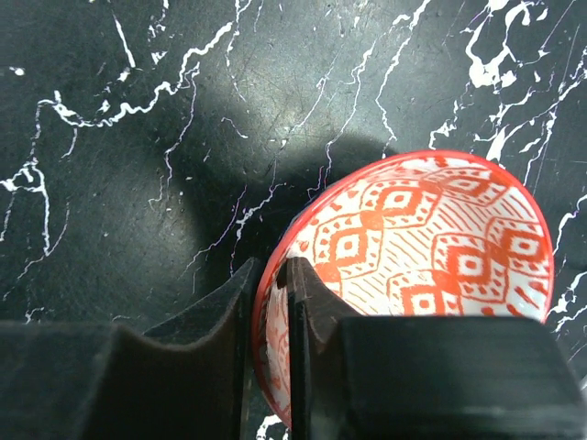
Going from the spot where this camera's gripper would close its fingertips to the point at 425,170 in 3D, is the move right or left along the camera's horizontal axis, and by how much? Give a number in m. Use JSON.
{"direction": "right", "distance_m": 0.060}

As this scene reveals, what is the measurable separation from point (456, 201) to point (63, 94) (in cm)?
16.9

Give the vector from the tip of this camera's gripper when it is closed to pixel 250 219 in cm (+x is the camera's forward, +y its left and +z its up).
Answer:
(1.8, 1.2, 1.9)

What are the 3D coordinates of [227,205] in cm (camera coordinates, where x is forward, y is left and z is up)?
(16.4, 3.0, 0.8)

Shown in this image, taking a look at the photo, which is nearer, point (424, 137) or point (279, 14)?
point (279, 14)

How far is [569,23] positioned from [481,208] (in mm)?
100

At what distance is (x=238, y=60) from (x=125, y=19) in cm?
4.5

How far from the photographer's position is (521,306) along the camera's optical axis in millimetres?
154

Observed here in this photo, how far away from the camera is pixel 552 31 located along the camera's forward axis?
16.7cm

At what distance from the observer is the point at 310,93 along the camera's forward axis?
15.7cm

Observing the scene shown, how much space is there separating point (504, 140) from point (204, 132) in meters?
0.145

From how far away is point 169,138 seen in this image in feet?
0.499

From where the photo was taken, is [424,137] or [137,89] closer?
[137,89]

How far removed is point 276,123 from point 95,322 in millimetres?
125

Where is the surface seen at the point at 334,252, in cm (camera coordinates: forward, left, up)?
(16.7, -1.9, -1.3)

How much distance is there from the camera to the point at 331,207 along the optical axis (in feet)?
0.519

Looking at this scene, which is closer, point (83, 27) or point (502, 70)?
point (83, 27)

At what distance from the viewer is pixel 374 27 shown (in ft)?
0.504

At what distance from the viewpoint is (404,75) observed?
0.528 ft

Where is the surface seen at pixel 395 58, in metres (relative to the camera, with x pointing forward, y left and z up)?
(0.158, -0.045, 0.073)

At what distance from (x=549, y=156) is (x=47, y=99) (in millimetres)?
233

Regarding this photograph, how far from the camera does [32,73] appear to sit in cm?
13.8

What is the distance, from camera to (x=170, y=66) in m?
0.145

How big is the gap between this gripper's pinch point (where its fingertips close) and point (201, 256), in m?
0.040

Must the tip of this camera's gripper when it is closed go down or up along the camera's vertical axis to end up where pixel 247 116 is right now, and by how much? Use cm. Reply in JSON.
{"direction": "up", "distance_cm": 6.2}
